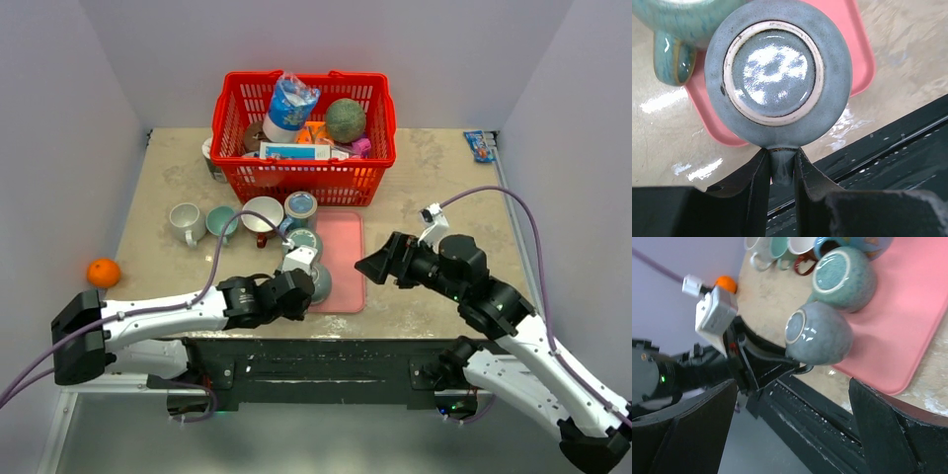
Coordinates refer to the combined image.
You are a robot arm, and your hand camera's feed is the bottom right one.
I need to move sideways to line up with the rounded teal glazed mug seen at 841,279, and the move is 7.7 centimetres right.
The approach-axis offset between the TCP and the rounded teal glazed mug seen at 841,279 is 21.0 centimetres.
